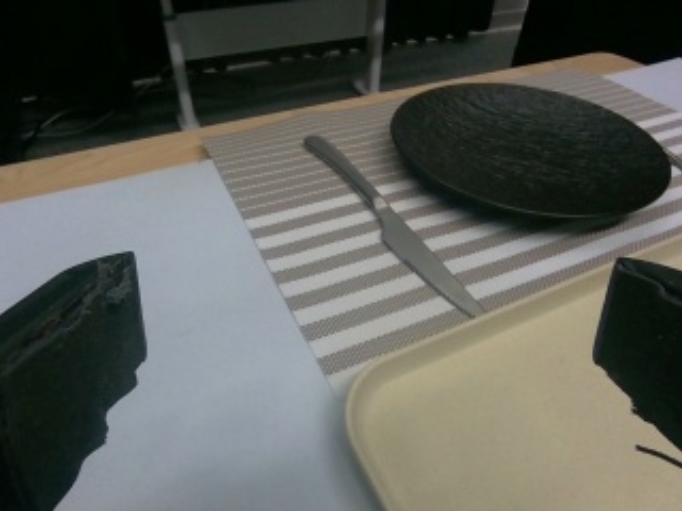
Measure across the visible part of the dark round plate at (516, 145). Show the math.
Actual size ~ 20.4 cm
Edge pixels: (390, 123), (668, 178)
Apparent size = sqrt((668 - 390)**2 + (178 - 123)**2) = 283 px
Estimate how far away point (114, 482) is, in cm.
19.0
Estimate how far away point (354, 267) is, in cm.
28.6
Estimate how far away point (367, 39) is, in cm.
180.2
